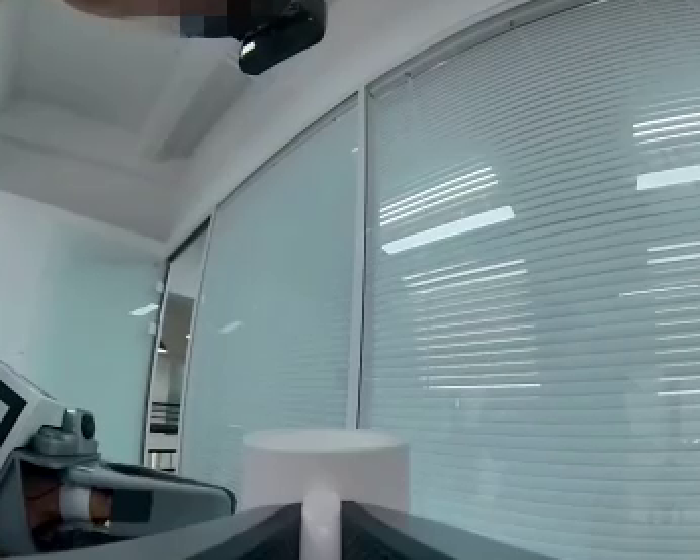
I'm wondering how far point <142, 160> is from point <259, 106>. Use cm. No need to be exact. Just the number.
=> 177
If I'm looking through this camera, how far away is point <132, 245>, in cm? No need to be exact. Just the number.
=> 256
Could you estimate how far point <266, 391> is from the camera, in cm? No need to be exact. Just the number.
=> 98
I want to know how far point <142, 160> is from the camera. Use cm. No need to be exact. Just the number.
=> 294
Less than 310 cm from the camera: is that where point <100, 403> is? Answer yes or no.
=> yes
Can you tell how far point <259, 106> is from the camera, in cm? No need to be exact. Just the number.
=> 211
